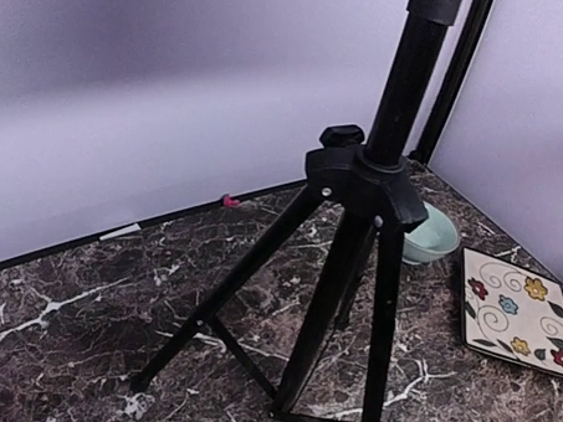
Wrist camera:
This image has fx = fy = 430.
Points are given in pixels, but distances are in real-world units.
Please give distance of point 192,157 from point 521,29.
26.0 inches
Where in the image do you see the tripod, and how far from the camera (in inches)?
364,176, 8.0 inches
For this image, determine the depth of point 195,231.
23.3 inches
